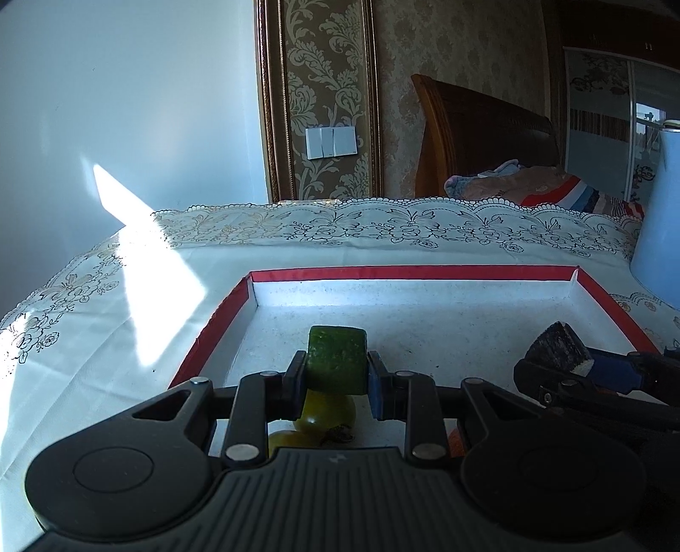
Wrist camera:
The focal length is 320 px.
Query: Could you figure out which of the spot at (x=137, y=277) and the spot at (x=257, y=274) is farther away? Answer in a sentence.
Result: That would be the spot at (x=137, y=277).
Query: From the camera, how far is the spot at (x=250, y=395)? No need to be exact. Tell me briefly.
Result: Approximately 3 in.
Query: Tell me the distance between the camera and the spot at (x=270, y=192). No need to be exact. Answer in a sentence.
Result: The spot at (x=270, y=192) sits about 31 in away.
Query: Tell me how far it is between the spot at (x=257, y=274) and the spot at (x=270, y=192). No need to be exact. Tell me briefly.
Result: Looks like 23 in.
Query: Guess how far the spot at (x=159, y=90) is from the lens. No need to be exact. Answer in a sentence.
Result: It's about 23 in away.
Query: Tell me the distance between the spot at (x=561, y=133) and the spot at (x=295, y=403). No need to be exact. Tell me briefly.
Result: Just about 130 in.
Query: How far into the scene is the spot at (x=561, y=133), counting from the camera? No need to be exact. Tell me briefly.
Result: Close to 86 in.
